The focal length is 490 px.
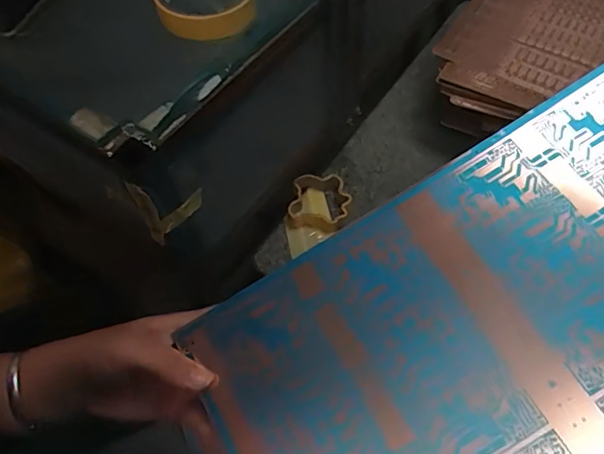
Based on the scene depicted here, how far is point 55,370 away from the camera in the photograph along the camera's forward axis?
0.338 m

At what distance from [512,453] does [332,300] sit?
0.135 m

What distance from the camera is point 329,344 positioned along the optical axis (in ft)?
1.033

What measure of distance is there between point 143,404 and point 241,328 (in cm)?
8.6

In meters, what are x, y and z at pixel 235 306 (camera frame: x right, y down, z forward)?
(-0.045, 0.054, 0.336)

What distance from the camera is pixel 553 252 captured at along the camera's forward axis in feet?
0.990

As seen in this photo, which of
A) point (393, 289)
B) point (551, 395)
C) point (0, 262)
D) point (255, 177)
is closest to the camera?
point (551, 395)

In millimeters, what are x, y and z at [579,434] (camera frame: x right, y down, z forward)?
(153, 114, 266)

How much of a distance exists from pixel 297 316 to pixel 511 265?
0.141 metres

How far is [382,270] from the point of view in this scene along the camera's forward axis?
32.4 cm

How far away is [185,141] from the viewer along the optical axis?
37.8 cm

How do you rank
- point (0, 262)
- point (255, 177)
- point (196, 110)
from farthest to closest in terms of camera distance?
point (0, 262)
point (255, 177)
point (196, 110)

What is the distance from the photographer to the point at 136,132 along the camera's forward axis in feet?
1.178

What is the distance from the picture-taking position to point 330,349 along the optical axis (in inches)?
12.36

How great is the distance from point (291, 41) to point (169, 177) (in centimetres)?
15.8

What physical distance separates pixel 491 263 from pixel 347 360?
0.111 metres

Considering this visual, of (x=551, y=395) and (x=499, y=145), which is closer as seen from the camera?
(x=551, y=395)

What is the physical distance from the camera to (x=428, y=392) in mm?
292

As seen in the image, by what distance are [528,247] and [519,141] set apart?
7.6cm

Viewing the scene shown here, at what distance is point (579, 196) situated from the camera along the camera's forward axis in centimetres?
30.7

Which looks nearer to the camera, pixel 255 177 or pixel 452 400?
pixel 452 400

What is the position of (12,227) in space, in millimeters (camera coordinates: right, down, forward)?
(-509, -1, 881)
